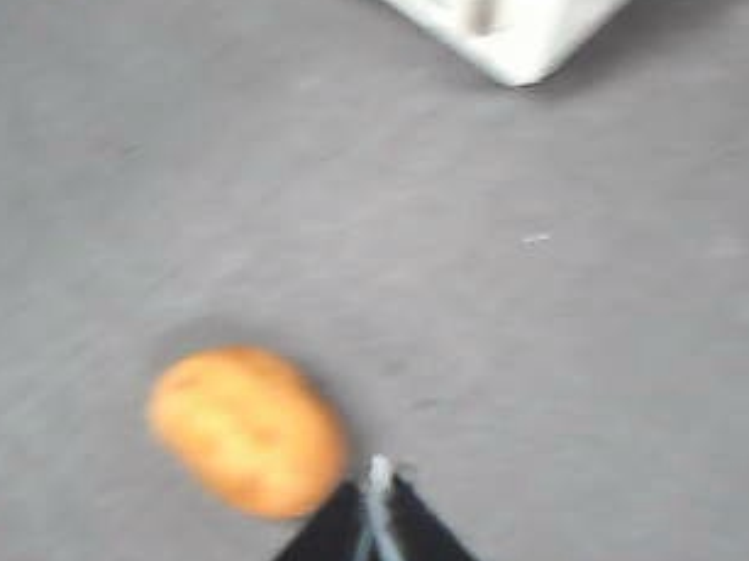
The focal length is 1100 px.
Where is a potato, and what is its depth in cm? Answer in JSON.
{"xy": [242, 430], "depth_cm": 47.0}
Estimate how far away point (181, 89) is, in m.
0.615
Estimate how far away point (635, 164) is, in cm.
61.9
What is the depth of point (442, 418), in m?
0.537
